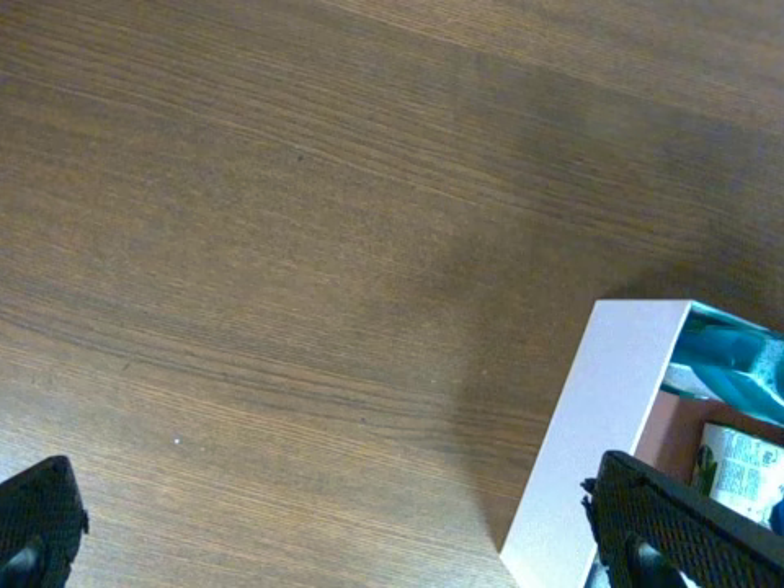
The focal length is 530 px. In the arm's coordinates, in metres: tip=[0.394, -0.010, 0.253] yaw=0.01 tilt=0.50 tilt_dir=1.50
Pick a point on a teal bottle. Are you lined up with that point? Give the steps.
Teal bottle: at (752, 368)
Where the gripper would land: (322, 361)
Gap right in the picture ≈ 0.188 m
Gap up in the picture ≈ 0.008 m
Picture right, in the arm's axes = (cos(yaw), sin(yaw)) = (cos(0.01), sin(0.01)) = (1.000, 0.010)
Picture up, in the arm's axes = (-sin(yaw), cos(yaw)) = (-0.010, 1.000)
Move = gap right × picture right + gap up × picture up = 0.188 × (1.000, 0.010) + 0.008 × (-0.010, 1.000) = (0.188, 0.010) m
Goal = tip + move = (0.394, -0.010) + (0.188, 0.010) = (0.582, 0.000) m
Length of the move = √(0.188² + 0.010²) = 0.188 m
Lined up (within 0.02 m)? 0.188 ≥ 0.02, so no
